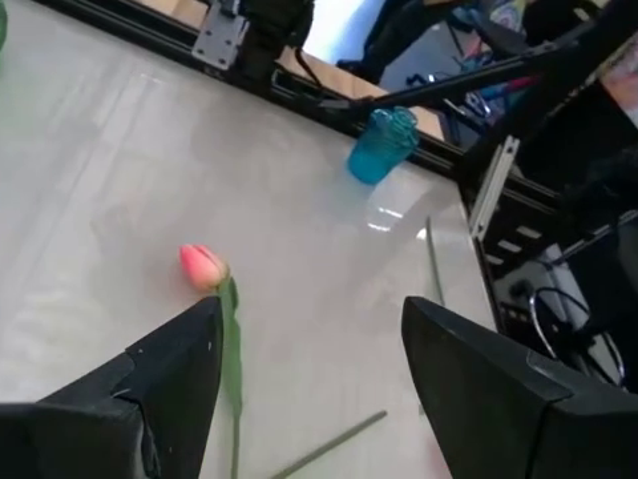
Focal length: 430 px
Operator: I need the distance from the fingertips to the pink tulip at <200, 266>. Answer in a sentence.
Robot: The gap is 10.4 in.
